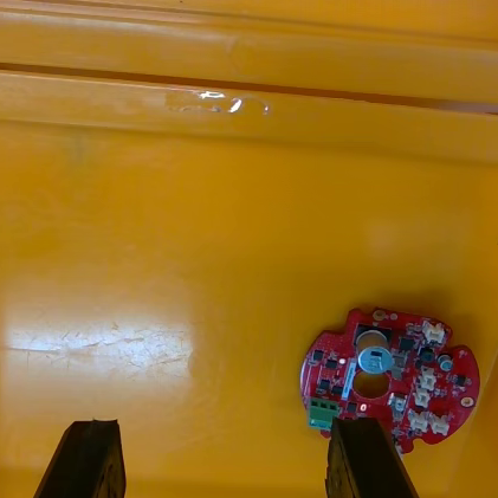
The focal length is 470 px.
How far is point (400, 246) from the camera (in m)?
0.225
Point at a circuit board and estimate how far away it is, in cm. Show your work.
Pixel: (412, 376)
Edges: (305, 360), (477, 398)
Apparent size = √((477 - 305)² + (398 - 360)²) = 176 px
True size ≈ 9.1 cm
Depth = focal length · true size / apparent size = 470 · 9.1 / 176 = 24.3 cm
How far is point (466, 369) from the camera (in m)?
0.234
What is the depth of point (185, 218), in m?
0.220
